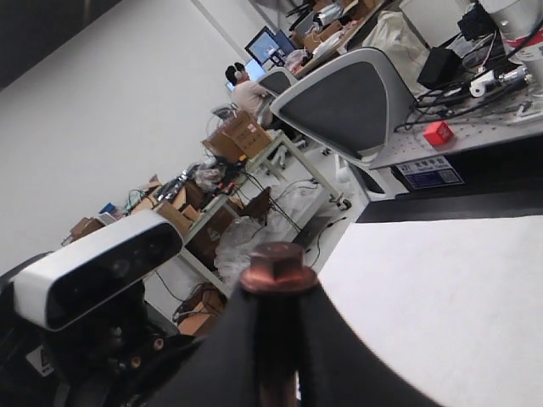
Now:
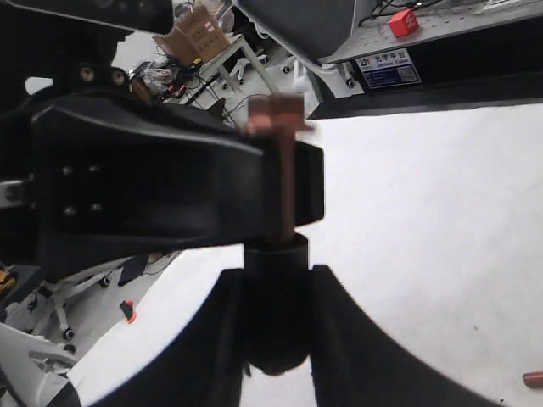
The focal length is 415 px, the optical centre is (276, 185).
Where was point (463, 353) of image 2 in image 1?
out of view
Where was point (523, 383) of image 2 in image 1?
out of view
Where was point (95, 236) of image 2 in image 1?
moved
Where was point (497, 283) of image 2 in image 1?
out of view
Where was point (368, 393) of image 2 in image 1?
on the gripper
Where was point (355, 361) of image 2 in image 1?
on the gripper
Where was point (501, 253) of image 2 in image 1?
out of view
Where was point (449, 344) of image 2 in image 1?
out of view
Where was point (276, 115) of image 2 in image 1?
moved
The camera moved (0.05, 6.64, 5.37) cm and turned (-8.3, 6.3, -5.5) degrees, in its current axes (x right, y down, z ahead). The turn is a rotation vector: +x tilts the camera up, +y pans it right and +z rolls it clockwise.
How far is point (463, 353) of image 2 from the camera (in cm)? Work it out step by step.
Match in image 1: out of view, so can't triangulate
Depth ≈ 31.4 cm
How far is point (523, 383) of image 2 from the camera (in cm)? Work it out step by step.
Match in image 1: out of view, so can't triangulate
Depth ≈ 27.7 cm
